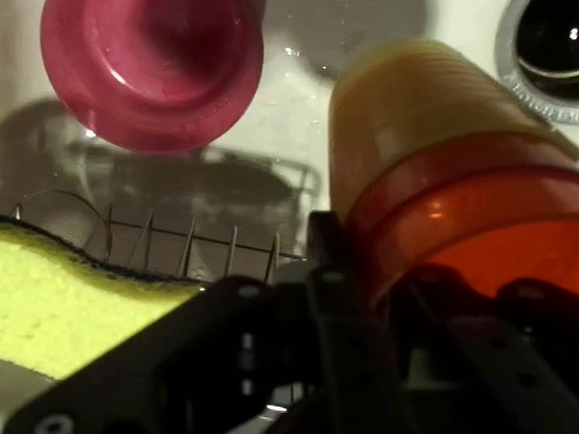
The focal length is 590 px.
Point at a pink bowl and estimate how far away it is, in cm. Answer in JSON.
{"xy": [151, 27], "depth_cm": 35.3}
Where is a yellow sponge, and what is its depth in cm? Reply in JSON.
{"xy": [36, 307], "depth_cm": 25.5}
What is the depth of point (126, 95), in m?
0.372
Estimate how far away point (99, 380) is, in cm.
9.4
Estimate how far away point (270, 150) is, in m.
0.389
